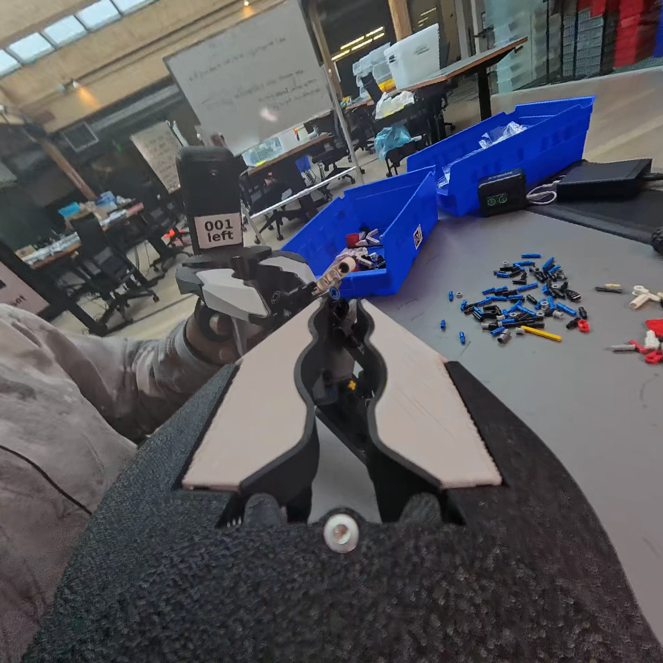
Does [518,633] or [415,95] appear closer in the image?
[518,633]

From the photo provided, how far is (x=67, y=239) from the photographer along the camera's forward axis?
3.01 meters

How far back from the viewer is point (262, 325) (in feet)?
0.57

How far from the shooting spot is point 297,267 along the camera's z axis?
229 mm

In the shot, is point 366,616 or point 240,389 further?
point 240,389

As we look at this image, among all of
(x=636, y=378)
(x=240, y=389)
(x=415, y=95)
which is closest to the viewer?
(x=240, y=389)

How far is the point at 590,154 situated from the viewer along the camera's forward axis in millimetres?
2095

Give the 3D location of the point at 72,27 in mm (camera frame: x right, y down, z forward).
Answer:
(-3884, -4599, 4883)

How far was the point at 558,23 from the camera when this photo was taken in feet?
12.62

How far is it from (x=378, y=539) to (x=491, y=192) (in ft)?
2.05

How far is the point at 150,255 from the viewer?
4849 mm

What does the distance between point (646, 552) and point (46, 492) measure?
382 millimetres

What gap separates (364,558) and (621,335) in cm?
36.1

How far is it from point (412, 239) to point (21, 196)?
657.3 centimetres

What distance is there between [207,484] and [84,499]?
250 mm

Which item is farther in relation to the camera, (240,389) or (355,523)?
(240,389)

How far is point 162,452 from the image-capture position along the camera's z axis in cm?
7.1

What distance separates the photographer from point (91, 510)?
0.782 feet

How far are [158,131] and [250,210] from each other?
1229mm

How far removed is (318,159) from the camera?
3826 mm

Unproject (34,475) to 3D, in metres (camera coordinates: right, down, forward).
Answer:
(-0.199, 0.097, 0.220)

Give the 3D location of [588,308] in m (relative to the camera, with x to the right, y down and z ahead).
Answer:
(0.276, -0.026, 0.322)

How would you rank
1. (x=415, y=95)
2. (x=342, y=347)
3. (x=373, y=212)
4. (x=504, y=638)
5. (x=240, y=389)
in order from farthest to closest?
(x=415, y=95) > (x=373, y=212) > (x=342, y=347) > (x=240, y=389) > (x=504, y=638)
